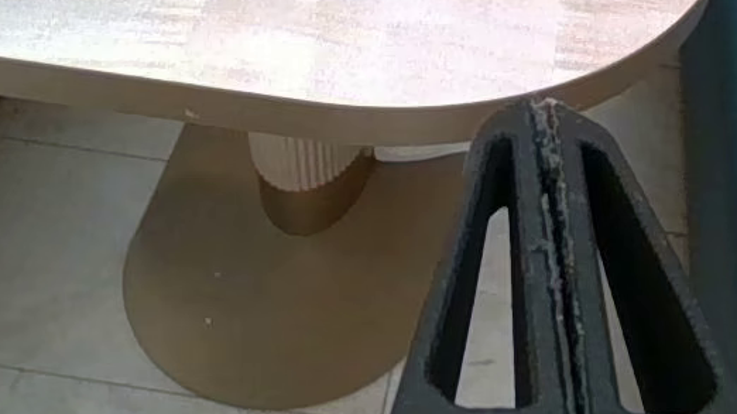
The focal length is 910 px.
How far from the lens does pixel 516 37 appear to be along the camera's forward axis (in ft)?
1.19

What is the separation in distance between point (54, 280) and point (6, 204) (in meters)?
0.14

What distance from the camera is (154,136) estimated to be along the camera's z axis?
1.18 meters

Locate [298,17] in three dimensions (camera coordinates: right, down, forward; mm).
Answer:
(-27, -76, 366)

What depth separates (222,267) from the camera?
1031mm

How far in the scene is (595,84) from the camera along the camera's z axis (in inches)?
13.66

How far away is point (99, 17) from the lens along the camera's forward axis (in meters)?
0.36

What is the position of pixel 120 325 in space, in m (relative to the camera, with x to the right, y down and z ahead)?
(-0.263, 0.126, 1.013)

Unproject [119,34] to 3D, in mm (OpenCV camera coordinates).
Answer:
(-95, -67, 360)

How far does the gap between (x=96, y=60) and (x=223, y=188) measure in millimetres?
756

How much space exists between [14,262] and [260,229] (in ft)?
0.92

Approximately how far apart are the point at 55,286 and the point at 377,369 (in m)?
0.38

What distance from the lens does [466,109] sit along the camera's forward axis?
0.34 m

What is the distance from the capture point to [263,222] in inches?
41.86

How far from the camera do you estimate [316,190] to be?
104.4 cm

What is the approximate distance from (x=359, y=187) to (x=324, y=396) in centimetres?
27.2

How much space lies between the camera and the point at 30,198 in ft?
3.71
